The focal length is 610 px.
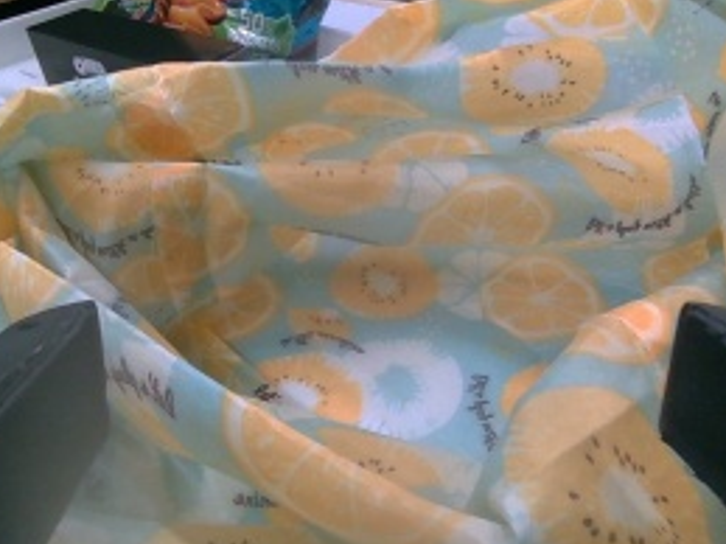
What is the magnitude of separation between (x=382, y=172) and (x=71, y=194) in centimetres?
10.7

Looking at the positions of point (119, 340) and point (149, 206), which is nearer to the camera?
point (119, 340)

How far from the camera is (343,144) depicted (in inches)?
8.71

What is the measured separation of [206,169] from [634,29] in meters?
0.15

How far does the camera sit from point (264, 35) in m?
0.39

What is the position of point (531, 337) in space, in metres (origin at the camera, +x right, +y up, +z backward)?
(0.060, -0.024, -0.222)

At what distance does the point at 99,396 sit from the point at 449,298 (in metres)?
0.17

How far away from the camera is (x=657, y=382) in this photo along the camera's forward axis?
0.12 metres

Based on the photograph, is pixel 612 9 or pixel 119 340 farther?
pixel 612 9

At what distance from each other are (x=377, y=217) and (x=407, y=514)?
5.95 inches

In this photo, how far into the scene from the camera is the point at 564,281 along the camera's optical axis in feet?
0.72

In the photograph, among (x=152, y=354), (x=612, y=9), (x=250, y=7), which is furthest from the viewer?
(x=250, y=7)

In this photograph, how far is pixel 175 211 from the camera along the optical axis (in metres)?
0.21

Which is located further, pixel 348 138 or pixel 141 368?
pixel 348 138

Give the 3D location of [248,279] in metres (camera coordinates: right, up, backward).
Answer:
(-0.046, -0.003, -0.241)

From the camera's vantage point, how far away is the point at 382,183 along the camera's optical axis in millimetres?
225

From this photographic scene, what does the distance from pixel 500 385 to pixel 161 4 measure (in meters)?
0.35

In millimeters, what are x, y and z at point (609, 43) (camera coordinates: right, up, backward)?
(78, 72, -198)

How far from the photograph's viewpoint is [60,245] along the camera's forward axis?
0.578 feet

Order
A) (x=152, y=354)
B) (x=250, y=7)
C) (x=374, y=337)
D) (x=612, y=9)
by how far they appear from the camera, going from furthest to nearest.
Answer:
(x=250, y=7) → (x=374, y=337) → (x=612, y=9) → (x=152, y=354)

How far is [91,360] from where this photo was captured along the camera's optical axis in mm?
82

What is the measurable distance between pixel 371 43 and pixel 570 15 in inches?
2.57

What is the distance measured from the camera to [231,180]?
0.717ft
